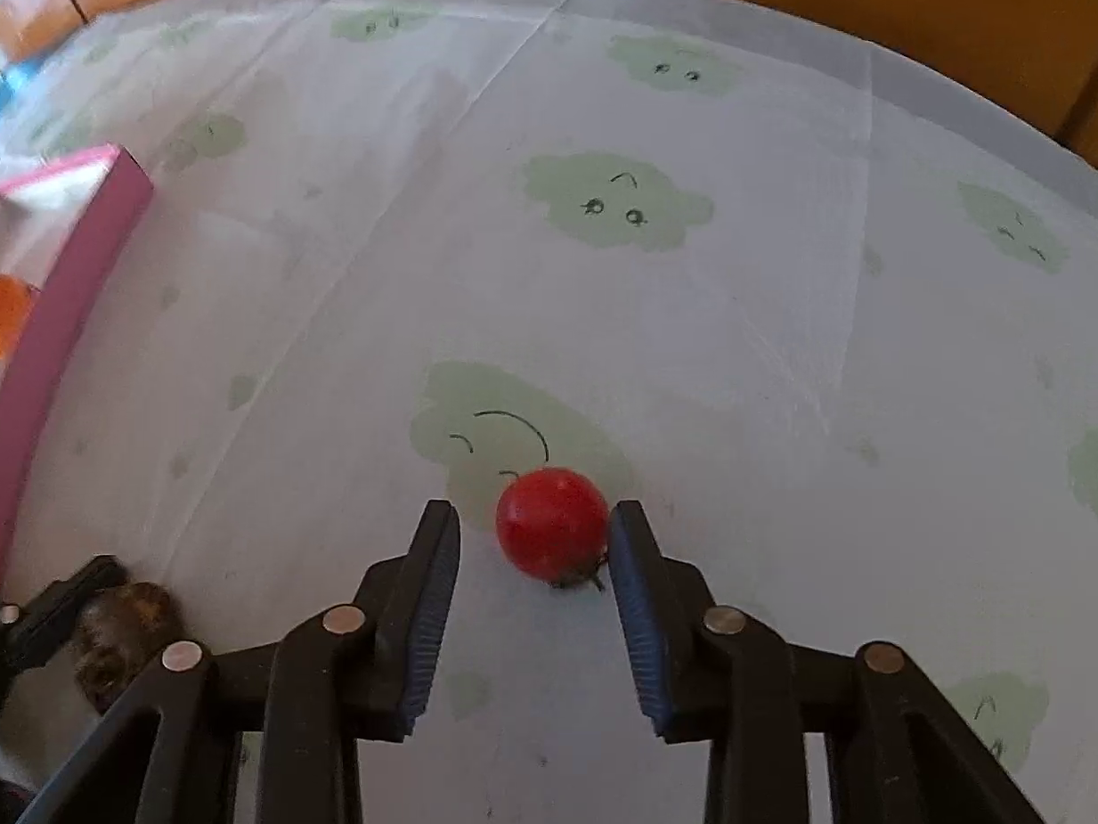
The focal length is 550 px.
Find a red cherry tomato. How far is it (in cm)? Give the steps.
Pixel: (551, 518)
Endpoints: (547, 582), (555, 468)
Apparent span = sqrt((555 - 547)^2 + (582 - 468)^2) = 114 px
True span: about 2.8 cm
Depth = focal length * true span / apparent span = 550 * 2.8 / 114 = 13.5 cm
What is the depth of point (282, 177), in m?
0.207
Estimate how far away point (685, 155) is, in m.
0.195
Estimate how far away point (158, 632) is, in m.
0.121
